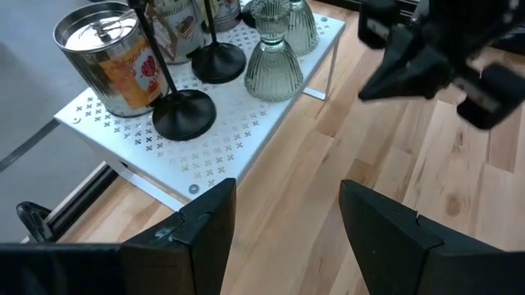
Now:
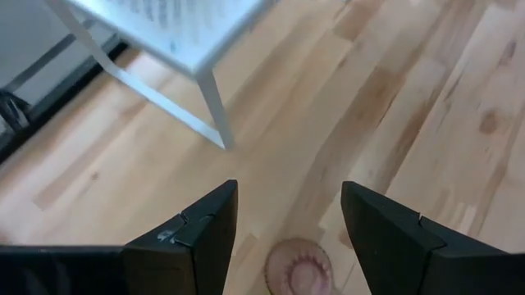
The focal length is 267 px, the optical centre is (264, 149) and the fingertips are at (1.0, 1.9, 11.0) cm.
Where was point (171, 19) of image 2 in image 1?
[190, 162]
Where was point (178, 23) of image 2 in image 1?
[197, 166]
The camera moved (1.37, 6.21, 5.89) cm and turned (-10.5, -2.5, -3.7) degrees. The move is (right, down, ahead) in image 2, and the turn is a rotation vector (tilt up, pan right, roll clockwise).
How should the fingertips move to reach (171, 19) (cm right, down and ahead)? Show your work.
In image 1: (190, 162)
Lens distortion: small
Corrected for the turn = (190, 162) rotated by (10.5, 2.5, 3.7) degrees = (203, 109)
Disparity in y = 109 − 19 = 90 px
Pixels from centre = 109 − 149 = -40 px
Depth = (focal length × move down − pixels from centre × move ahead) ÷ disparity = (267 × 6.21 − (-40) × 5.89) ÷ 90 = (1658.07 − (-235.6)) ÷ 90 = 1893.67 ÷ 90 = 21.0 cm
Right of the camera ≈ -7.5 cm
Down from the camera ≈ -10.4 cm
From the fingertips = (right, down, depth) − fingertips = (-7.5, -10.4, 21.0) − (1.0, 1.9, 11.0) = (-8.5, -12.3, 10.0) cm
Would the fingertips close on that exact spot? no
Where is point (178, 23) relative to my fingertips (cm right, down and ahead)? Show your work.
In image 1: (197, 166)
Lens distortion: small
Corrected for the turn = (197, 166) rotated by (10.5, 2.5, 3.7) degrees = (210, 113)
Disparity in y = 113 − 23 = 90 px
Pixels from centre = 113 − 149 = -36 px
Depth = (focal length × move down − pixels from centre × move ahead) ÷ disparity = (267 × 6.21 − (-36) × 5.89) ÷ 90 = (1658.07 − (-212.04)) ÷ 90 = 1870.11 ÷ 90 = 20.8 cm
Right of the camera ≈ -6.8 cm
Down from the camera ≈ -10.0 cm
From the fingertips = (right, down, depth) − fingertips = (-6.8, -10.0, 20.8) − (1.0, 1.9, 11.0) = (-7.8, -11.9, 9.8) cm
Would the fingertips close on that exact spot? no
